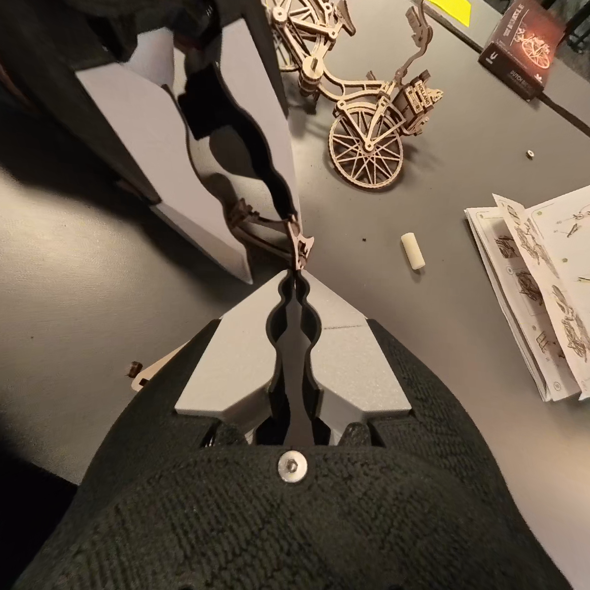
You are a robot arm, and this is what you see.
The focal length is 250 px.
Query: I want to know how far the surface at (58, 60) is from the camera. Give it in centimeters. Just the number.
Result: 7.2
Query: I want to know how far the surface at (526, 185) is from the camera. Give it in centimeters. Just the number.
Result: 27.1
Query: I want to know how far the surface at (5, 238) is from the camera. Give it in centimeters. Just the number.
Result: 12.3
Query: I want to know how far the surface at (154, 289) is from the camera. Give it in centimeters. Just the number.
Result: 13.5
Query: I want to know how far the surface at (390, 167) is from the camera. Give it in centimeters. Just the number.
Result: 21.7
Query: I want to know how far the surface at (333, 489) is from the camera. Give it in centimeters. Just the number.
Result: 4.7
